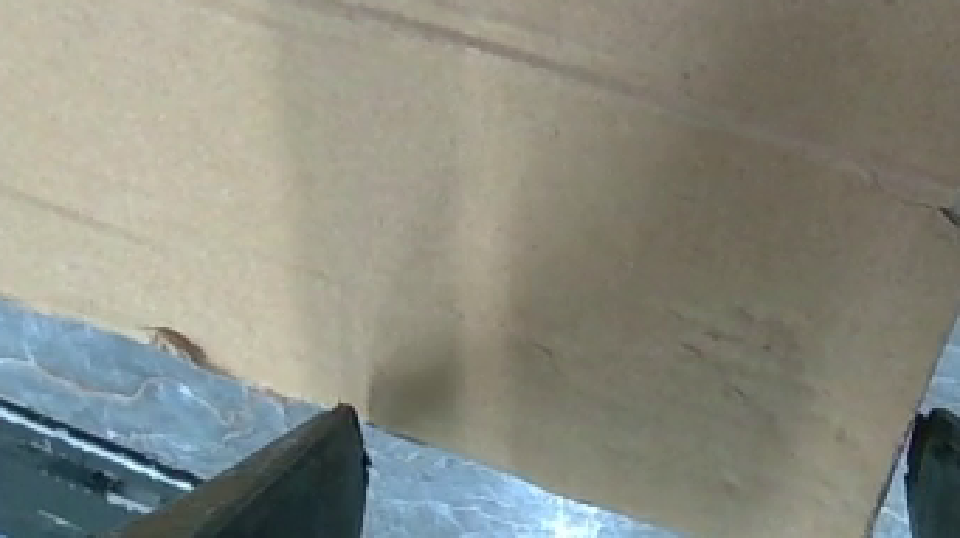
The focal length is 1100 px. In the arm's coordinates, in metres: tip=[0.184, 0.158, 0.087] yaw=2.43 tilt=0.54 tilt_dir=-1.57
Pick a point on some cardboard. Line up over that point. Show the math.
Cardboard: at (505, 38)
Where the gripper would land: (631, 440)
Gap right in the image ≈ -0.009 m
Gap up in the image ≈ 0.057 m
Image right, in the arm's axes = (cos(yaw), sin(yaw)) = (cos(2.43), sin(2.43)) = (-0.757, 0.653)
Image up, in the arm's axes = (-sin(yaw), cos(yaw)) = (-0.653, -0.757)
Move = gap right × image right + gap up × image up = -0.009 × (-0.757, 0.653) + 0.057 × (-0.653, -0.757) = (-0.030, -0.049) m
Target = tip + move = (0.184, 0.158) + (-0.030, -0.049) = (0.154, 0.109) m
Length of the move = √((-0.030)² + (-0.049)²) = 0.057 m
Lined up already (within 0.02 m)? 0.057 ≥ 0.02, so no
